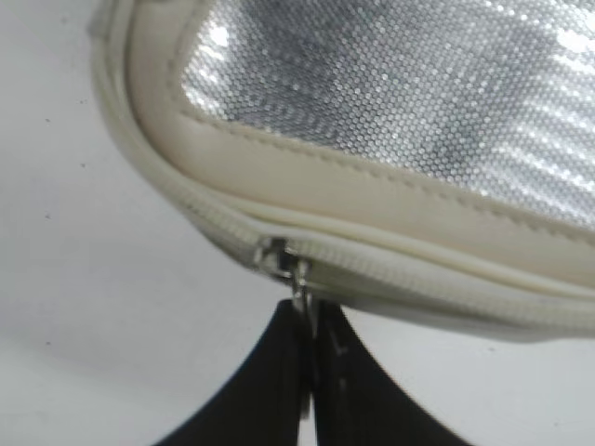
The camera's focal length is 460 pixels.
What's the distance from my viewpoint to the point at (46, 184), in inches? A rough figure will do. 9 inches
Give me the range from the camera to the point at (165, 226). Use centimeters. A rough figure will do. 23 centimeters
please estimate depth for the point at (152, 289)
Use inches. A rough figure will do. 9 inches
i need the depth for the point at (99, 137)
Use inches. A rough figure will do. 9 inches
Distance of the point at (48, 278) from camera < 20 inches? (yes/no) Yes
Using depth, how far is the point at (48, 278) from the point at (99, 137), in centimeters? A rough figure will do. 7 centimeters
